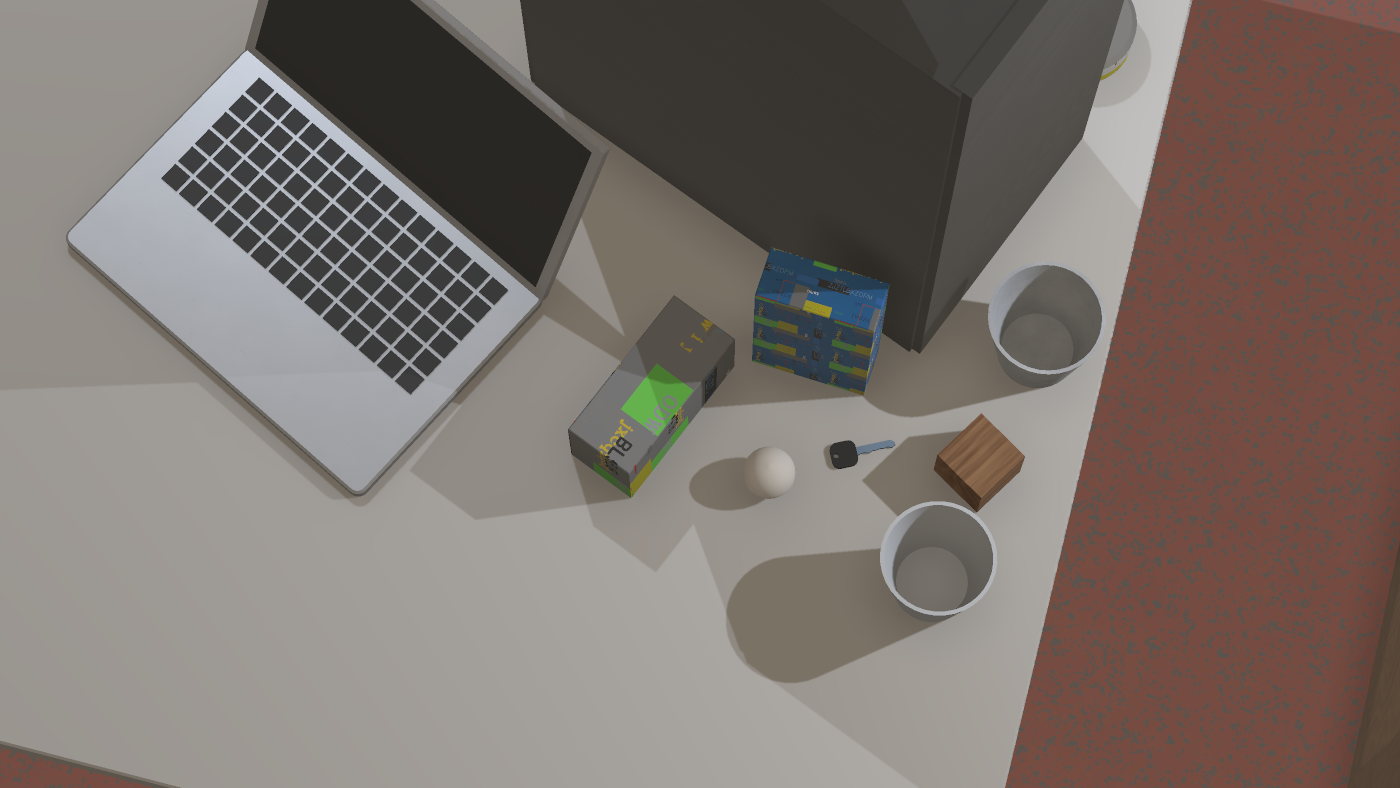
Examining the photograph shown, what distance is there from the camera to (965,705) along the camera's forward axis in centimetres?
268.3

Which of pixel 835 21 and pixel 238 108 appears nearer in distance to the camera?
pixel 835 21

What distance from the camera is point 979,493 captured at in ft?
8.786

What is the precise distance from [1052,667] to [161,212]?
3.284 ft

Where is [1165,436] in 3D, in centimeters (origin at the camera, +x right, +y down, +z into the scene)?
(43.9, 4.0, 337.5)

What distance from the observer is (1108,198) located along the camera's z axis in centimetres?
278.8

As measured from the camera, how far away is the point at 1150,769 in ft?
10.798

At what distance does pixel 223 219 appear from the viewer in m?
2.772

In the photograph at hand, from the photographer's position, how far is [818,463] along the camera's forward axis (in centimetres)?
273.3

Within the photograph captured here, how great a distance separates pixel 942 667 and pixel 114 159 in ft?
2.480

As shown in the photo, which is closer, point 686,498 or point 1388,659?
point 686,498

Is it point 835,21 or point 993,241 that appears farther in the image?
point 993,241

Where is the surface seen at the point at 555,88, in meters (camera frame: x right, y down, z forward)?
(-0.112, -0.237, 2.776)

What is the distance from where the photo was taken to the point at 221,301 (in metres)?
2.755

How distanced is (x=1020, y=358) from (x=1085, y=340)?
0.194ft

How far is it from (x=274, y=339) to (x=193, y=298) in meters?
0.071

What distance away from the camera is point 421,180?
2.762 metres
